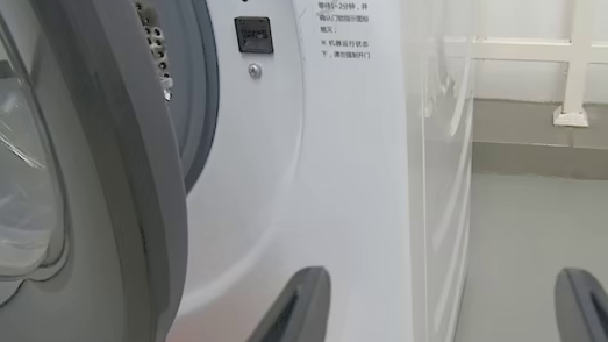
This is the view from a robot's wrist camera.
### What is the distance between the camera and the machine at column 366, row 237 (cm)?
about 38.9 cm

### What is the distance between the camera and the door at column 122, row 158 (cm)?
about 25.5 cm

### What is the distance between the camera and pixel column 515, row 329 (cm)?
about 74.4 cm

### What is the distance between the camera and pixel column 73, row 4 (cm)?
about 23.7 cm

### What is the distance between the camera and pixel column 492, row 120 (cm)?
about 126.9 cm

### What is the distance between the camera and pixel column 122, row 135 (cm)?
about 25.2 cm

